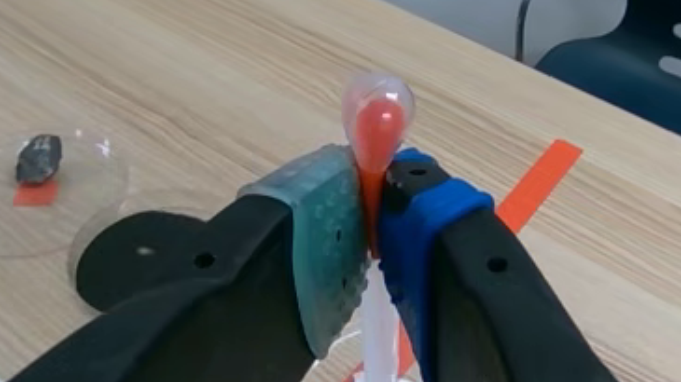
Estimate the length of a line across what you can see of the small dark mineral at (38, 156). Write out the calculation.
Physical size ≈ 2.7 cm
Edges: (38, 135), (38, 183)
Size in the image = 183 − 135 = 48 px
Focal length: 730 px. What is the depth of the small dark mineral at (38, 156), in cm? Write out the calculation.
Depth = focal length × physical size ÷ size in the image = 730 × 2.7 ÷ 48 = 41.1 cm
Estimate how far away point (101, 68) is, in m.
0.484
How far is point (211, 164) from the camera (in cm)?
43.2
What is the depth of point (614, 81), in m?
1.078
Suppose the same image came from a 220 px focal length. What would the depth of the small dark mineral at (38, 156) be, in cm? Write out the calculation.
Depth = focal length × physical size ÷ size in the image = 220 × 2.7 ÷ 48 = 12.4 cm
